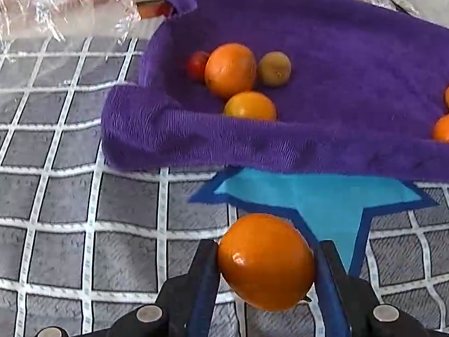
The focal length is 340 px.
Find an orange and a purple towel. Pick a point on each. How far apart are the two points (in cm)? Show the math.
Orange: at (266, 262), depth ≈ 10.4 cm
Purple towel: at (361, 103), depth ≈ 27.8 cm
Gap across the image ≈ 11.5 cm
Depth gap = 27.8 - 10.4 = 17.4 cm
Distance = √(gap across the image² + depth gap²) = √(11.5² + 17.4²) = 20.9 cm
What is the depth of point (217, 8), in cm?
30.6
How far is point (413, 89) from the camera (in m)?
0.31
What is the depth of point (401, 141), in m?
0.21
